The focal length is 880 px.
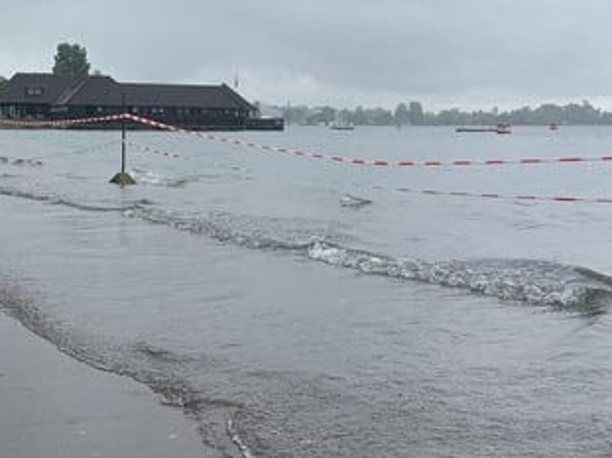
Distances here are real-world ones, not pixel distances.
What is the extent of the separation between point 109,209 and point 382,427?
15.5 m

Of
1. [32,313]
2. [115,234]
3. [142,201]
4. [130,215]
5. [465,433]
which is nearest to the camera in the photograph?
[465,433]

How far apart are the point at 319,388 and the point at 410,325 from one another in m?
2.61

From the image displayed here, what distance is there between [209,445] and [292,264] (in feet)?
25.6

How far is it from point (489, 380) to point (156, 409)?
258 centimetres

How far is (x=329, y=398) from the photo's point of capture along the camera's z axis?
6036mm

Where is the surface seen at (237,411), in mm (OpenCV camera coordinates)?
(-435, 1169, 5603)

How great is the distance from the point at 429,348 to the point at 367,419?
2.23 metres

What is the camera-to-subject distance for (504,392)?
20.7ft

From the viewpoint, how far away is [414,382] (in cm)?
656

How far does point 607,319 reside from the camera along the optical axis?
9.30 meters

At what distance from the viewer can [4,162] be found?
4261cm

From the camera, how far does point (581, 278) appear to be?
12147mm

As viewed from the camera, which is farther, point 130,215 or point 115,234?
point 130,215

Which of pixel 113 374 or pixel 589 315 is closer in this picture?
pixel 113 374

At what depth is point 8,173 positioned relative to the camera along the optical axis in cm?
3328

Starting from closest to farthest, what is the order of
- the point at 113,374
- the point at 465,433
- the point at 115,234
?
the point at 465,433 < the point at 113,374 < the point at 115,234

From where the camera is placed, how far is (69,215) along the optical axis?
714 inches

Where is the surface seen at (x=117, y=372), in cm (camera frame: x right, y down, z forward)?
(-136, 104, 640)

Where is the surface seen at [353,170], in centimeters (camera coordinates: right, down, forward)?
(261, -321, 4800)

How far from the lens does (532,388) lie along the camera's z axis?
6452 millimetres

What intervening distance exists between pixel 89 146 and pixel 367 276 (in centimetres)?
6583

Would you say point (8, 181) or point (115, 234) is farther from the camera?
point (8, 181)
